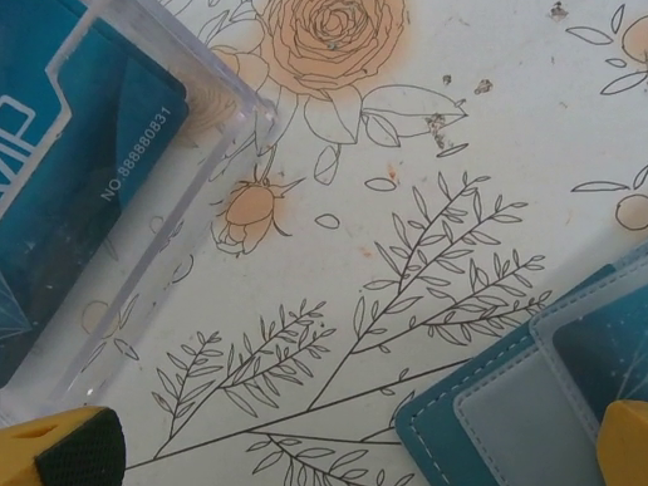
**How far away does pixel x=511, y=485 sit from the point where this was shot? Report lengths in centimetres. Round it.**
It's 10cm away.

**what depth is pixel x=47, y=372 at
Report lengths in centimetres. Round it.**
Roughly 13cm.

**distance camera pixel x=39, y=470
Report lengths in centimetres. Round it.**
Maybe 7cm.

